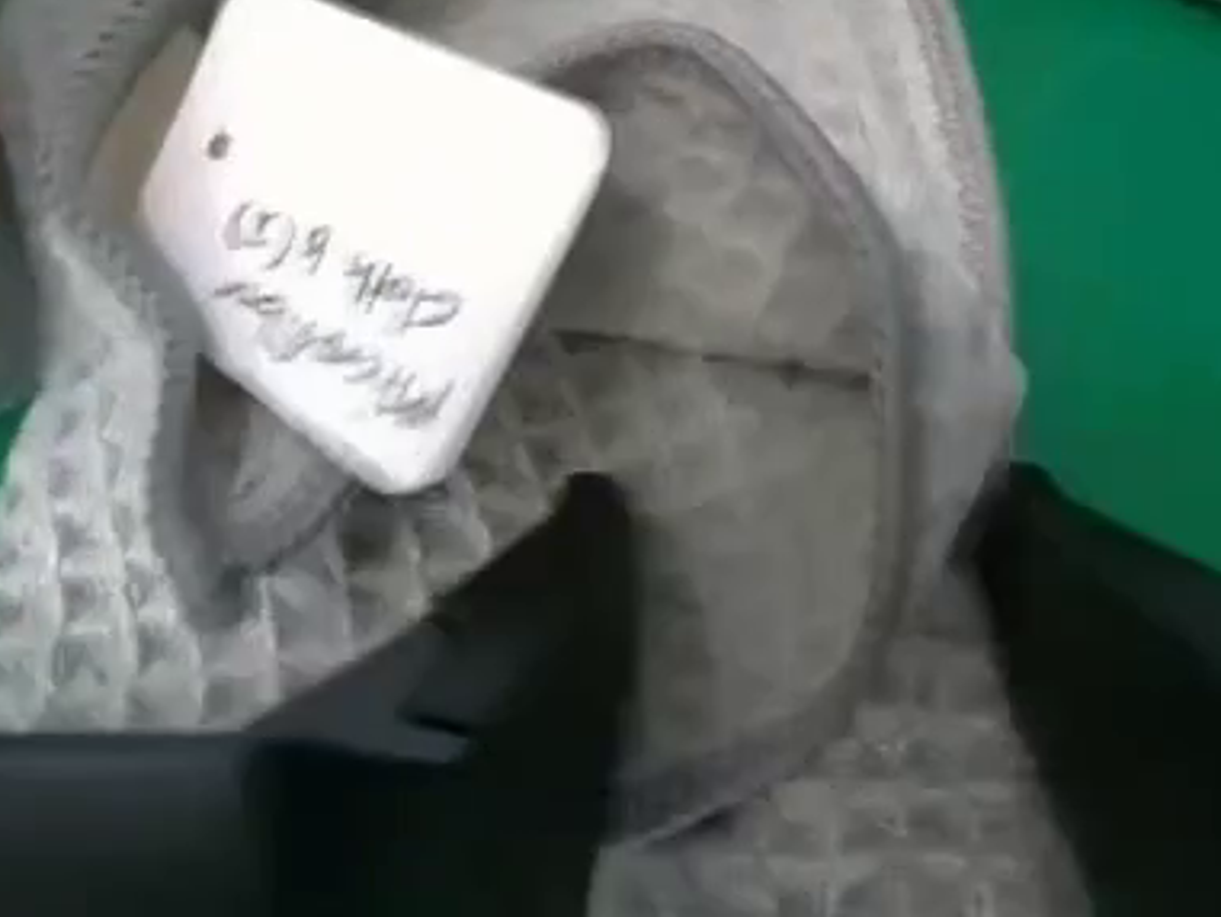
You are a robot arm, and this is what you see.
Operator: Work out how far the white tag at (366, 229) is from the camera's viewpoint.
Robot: 10.6 cm.
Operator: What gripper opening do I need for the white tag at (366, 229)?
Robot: 4.0 cm.
